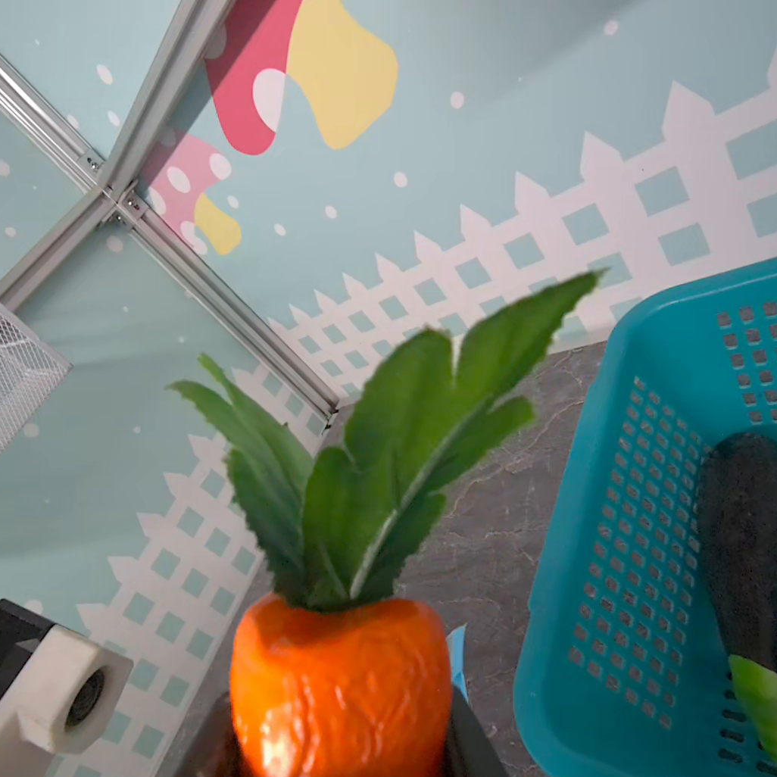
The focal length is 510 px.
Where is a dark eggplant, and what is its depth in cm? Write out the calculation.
Location: (744, 542)
Edges: (739, 434), (751, 722)
Apparent size = √((751 − 739)² + (722 − 434)²) = 288 px
True size ≈ 14.2 cm
Depth = focal length × true size ÷ apparent size = 510 × 14.2 ÷ 288 = 25.1 cm
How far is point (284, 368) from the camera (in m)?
0.808
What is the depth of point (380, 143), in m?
0.477
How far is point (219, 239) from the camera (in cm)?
68.7
